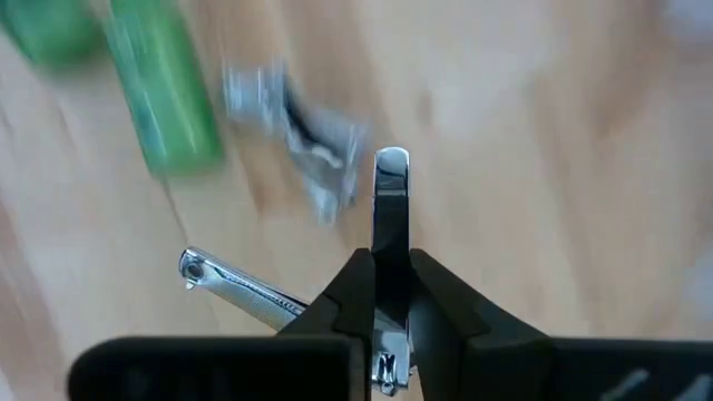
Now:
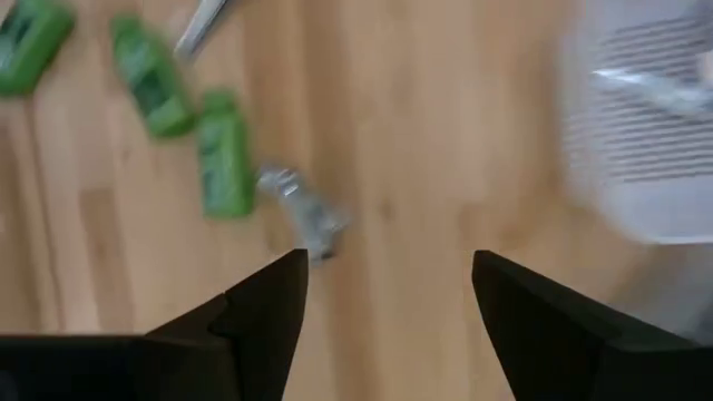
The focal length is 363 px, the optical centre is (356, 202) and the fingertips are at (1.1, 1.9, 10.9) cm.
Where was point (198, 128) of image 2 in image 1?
[110, 42]
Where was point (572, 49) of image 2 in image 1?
out of view
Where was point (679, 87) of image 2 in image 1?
out of view
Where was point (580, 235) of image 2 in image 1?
[705, 86]
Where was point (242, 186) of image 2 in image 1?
[200, 113]
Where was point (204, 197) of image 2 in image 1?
[144, 147]
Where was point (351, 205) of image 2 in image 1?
[369, 114]
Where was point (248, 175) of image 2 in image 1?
[204, 97]
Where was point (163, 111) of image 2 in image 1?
[38, 21]
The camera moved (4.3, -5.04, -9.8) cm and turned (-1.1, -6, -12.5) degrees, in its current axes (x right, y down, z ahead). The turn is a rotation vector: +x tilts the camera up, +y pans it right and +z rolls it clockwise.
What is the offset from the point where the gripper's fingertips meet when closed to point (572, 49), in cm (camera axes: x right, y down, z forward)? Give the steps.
Same point in image 1: out of view, so can't triangulate
Estimated depth ≈ 24.8 cm
Right of the camera ≈ 14.9 cm
Down from the camera ≈ -10.6 cm
Offset = (right, down, depth) − fingertips = (14.9, -10.6, 24.8) − (1.1, 1.9, 10.9) = (13.8, -12.5, 13.9) cm
Would the fingertips close on that exact spot? no
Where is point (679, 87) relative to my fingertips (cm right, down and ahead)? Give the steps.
Same point in image 1: out of view, so can't triangulate
Estimated depth ≈ 23.8 cm
Right of the camera ≈ 21.4 cm
Down from the camera ≈ -7.6 cm
Offset = (right, down, depth) − fingertips = (21.4, -7.6, 23.8) − (1.1, 1.9, 10.9) = (20.3, -9.5, 12.9) cm
Would the fingertips close on that exact spot? no
